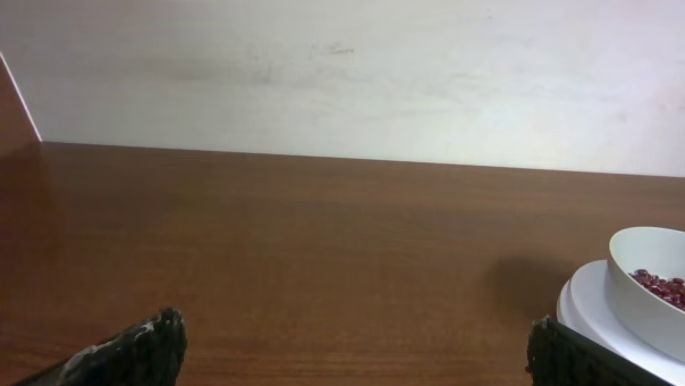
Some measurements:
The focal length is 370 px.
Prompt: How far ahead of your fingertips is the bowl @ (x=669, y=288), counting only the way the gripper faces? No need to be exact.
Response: roughly 7 in

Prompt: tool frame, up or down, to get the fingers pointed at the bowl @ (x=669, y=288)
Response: down

